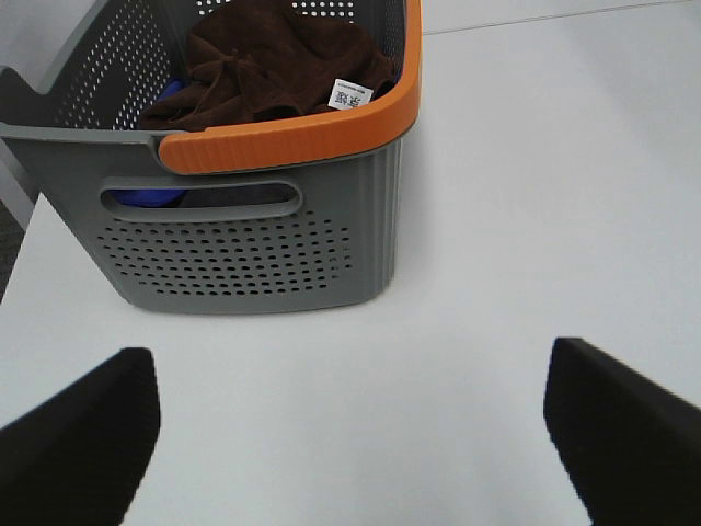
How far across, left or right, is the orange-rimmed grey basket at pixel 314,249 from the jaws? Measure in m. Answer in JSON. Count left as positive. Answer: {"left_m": 0.02}
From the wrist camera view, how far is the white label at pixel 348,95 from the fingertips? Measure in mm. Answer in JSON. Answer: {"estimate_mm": 395}
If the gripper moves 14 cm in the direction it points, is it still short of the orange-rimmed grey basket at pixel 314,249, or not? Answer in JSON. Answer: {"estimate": true}
